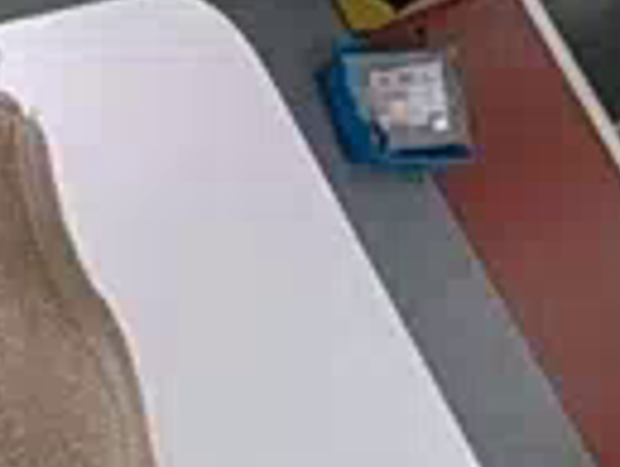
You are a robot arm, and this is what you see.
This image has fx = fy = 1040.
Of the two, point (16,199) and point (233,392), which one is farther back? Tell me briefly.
The farther one is point (233,392).
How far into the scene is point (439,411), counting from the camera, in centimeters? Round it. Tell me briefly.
It's about 40 cm away.
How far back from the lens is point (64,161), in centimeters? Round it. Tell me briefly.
Close to 31 cm.
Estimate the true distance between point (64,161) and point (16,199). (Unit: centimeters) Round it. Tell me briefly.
Around 3 cm.
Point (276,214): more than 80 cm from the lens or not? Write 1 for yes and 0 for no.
0
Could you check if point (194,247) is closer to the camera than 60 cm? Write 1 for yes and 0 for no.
1
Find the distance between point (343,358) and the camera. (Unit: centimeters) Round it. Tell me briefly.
37 cm from the camera.
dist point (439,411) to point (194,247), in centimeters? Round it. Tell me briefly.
It's about 12 cm.
